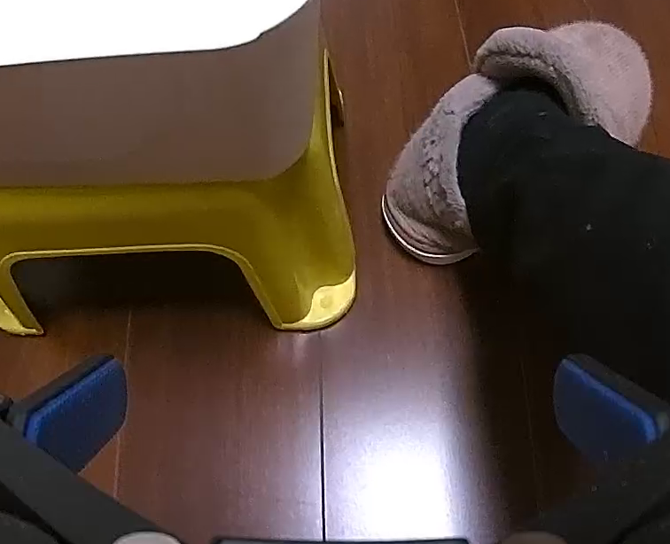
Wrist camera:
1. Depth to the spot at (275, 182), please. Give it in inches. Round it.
14 inches
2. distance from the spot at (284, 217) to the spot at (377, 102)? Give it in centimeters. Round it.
23 centimeters
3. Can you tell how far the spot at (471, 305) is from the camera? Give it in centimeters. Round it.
48 centimeters
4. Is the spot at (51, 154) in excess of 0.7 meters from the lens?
No
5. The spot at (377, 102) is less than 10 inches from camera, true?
No
